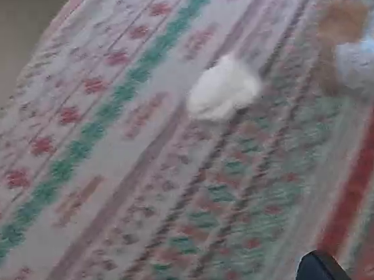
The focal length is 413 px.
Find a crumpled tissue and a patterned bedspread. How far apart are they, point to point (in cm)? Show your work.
Crumpled tissue: pixel (223, 86), depth: about 23.8 cm
Patterned bedspread: pixel (124, 237), depth: about 22.3 cm
Offset in the image plane: about 10.3 cm
Depth offset = 23.8 - 22.3 = 1.5 cm
Distance = sqrt(offset in the image plane^2 + depth offset^2) = sqrt(10.3^2 + 1.5^2) = 10.4 cm
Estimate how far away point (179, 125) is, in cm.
25.3
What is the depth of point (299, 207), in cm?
20.6
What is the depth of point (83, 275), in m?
0.215
